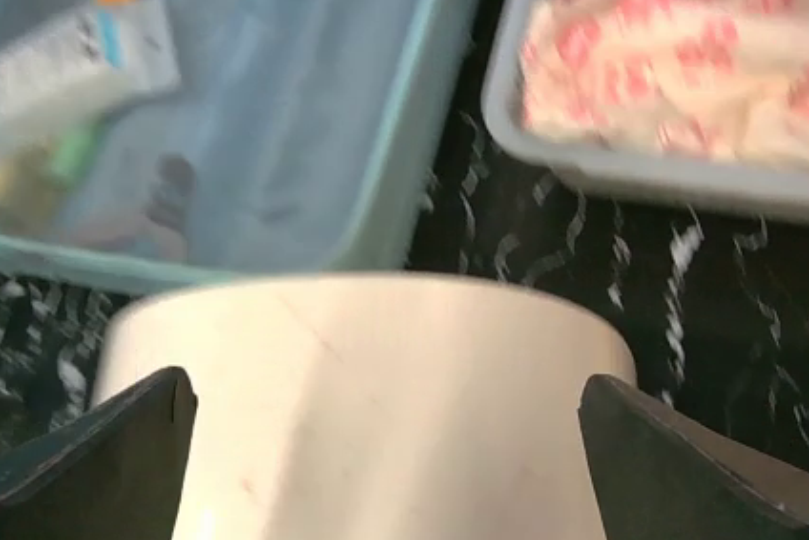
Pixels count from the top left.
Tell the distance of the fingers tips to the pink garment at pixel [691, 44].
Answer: 32.3 cm
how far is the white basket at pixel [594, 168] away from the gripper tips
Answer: 27.9 cm
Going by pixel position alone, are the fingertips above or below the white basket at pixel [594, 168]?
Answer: below
